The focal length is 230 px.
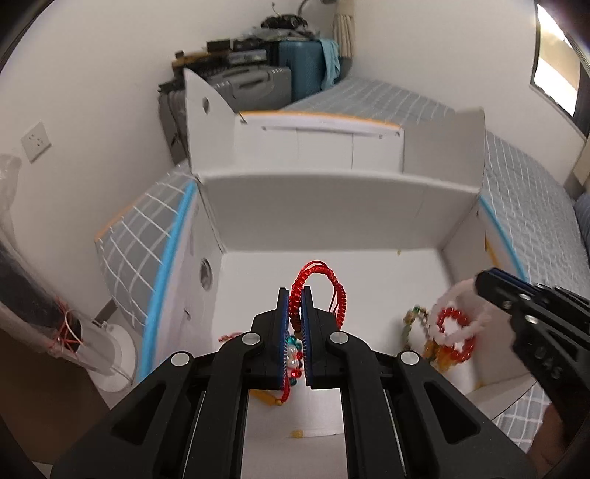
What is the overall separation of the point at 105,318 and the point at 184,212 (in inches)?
38.58

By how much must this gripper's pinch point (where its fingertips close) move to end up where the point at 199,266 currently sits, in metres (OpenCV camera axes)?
(-0.091, -0.011, 0.077)

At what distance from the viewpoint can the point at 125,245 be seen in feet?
0.959

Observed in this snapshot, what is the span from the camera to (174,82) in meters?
0.492

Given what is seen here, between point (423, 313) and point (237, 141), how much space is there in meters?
0.416

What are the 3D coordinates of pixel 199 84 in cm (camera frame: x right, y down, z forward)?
(-10.3, -17.3, 18.9)

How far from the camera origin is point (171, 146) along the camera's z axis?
0.680 metres

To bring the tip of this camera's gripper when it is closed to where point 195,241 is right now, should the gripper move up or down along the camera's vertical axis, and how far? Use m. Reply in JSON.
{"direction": "up", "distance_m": 0.036}

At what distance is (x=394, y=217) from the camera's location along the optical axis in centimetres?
24.7

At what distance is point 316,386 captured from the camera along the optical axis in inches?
2.70

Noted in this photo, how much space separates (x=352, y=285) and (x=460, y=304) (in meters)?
0.164

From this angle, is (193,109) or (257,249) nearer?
(193,109)

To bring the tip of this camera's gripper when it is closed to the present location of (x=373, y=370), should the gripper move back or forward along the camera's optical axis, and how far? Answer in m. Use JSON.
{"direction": "back", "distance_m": 0.069}

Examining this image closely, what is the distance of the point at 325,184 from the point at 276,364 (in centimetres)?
17.3

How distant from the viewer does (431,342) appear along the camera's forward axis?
0.688 feet

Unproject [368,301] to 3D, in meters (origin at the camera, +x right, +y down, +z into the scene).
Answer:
(0.089, 0.071, 0.252)

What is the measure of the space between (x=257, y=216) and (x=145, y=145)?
68.1 centimetres

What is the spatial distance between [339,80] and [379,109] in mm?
405

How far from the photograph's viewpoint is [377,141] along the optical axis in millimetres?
405

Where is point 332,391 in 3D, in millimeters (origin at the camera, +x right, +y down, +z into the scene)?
(40, 150, 190)

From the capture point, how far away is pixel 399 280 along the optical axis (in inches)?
10.62

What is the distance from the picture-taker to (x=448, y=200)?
0.222 metres

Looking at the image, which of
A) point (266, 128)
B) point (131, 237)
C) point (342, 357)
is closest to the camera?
point (342, 357)

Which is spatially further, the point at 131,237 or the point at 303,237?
the point at 131,237

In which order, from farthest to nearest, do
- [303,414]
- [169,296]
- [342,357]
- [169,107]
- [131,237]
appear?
[169,107] > [131,237] > [303,414] > [169,296] > [342,357]

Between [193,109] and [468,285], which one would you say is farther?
[193,109]

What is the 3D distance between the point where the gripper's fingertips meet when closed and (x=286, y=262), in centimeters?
15.3
